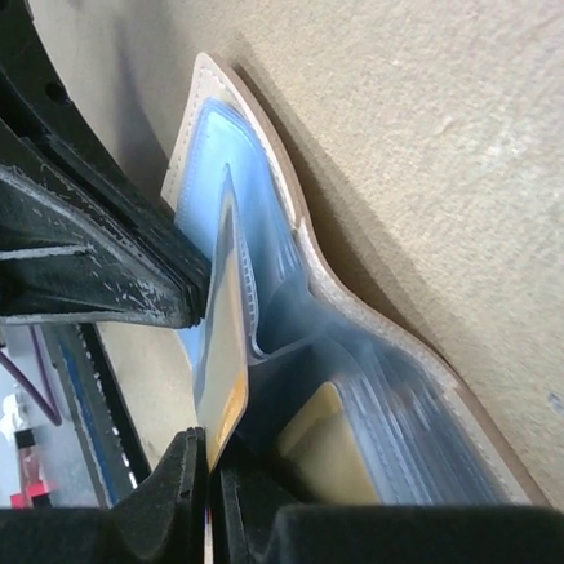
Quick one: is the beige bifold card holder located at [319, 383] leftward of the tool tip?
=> no
